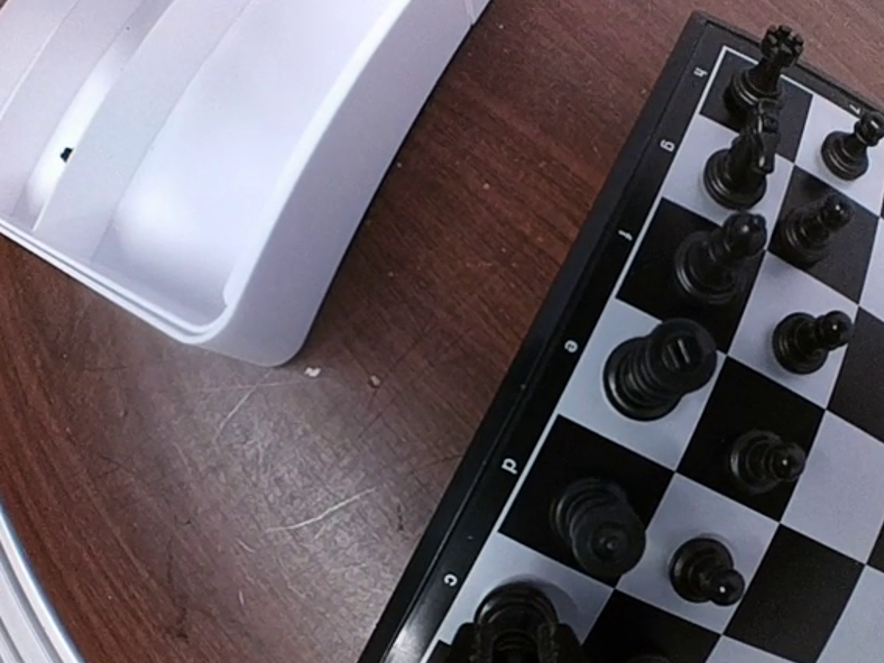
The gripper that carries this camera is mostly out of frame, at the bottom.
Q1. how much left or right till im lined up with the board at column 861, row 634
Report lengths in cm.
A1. Right: 10cm

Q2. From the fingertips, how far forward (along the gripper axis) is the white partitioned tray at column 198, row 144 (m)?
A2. About 0.11m

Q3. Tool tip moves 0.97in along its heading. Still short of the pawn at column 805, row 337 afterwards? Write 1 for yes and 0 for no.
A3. 1

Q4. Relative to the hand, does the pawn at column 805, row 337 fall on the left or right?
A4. Right

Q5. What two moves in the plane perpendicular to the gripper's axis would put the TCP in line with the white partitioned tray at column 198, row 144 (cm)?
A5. Left: 11cm and up: 10cm

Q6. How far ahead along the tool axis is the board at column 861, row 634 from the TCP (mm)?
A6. About 9mm

